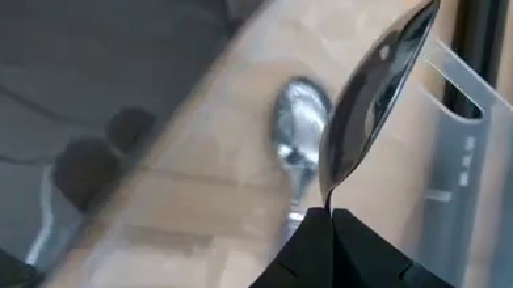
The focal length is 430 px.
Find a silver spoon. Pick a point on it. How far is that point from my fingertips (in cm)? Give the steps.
Where the fingertips would meet: pixel (335, 224), depth ≈ 10.9 cm
Silver spoon: pixel (369, 96), depth ≈ 10.5 cm
Forward = object depth − fingertip depth = 10.5 − 10.9 = -0.4 cm
Right of the fingertips ≈ 0.8 cm
Down from the fingertips ≈ -3.2 cm
Distance = √(forward² + right² + down²) = √((-0.4)² + 0.8² + (-3.2)²) = 3.3 cm
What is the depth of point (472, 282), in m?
0.241
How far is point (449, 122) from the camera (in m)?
0.243
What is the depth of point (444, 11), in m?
0.245
